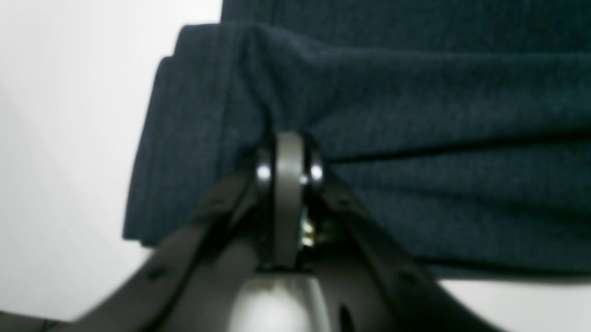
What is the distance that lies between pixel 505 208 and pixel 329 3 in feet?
0.374

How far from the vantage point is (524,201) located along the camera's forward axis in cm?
12.2

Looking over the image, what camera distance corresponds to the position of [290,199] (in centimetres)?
9.7

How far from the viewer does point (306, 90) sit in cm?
12.7

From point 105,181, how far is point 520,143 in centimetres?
18.3

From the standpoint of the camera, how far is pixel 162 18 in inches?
5.44

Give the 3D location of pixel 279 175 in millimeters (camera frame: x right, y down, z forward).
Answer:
(-5, 3, 97)

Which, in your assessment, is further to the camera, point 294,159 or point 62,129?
point 62,129

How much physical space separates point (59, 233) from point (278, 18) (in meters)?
0.150

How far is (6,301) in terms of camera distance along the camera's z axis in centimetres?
15.7

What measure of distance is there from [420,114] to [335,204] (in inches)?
2.59

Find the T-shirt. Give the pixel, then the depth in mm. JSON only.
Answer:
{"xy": [426, 113], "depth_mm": 130}

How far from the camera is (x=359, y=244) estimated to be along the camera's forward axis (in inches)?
2.85

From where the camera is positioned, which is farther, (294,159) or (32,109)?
(32,109)

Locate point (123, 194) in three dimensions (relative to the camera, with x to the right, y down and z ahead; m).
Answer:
(-0.083, 0.014, 0.145)

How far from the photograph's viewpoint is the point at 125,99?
14.1 cm

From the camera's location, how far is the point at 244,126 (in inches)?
5.12
